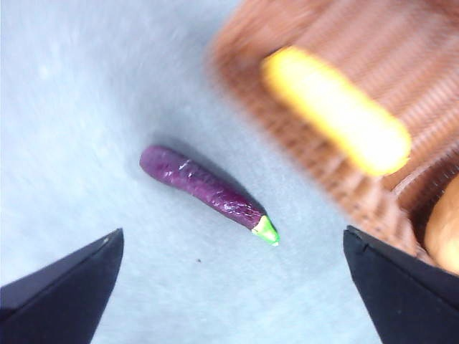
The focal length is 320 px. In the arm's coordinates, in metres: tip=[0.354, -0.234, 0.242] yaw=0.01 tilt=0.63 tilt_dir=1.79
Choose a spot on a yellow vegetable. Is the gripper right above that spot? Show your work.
Yellow vegetable: at (338, 110)
Spot straight below the gripper: (266, 251)
Gap right in the picture ≈ 0.067 m
Gap up in the picture ≈ 0.110 m
Picture right, in the arm's axes = (cos(yaw), sin(yaw)) = (cos(0.01), sin(0.01)) = (1.000, 0.010)
Picture up, in the arm's axes = (-sin(yaw), cos(yaw)) = (-0.010, 1.000)
Move = gap right × picture right + gap up × picture up = 0.067 × (1.000, 0.010) + 0.110 × (-0.010, 1.000) = (0.066, 0.111) m
New position = tip + move = (0.354, -0.234) + (0.066, 0.111) = (0.420, -0.123) m
Distance to move = √(0.066² + 0.111²) = 0.129 m
Lined up (within 0.02 m)? 0.129 ≥ 0.02, so no
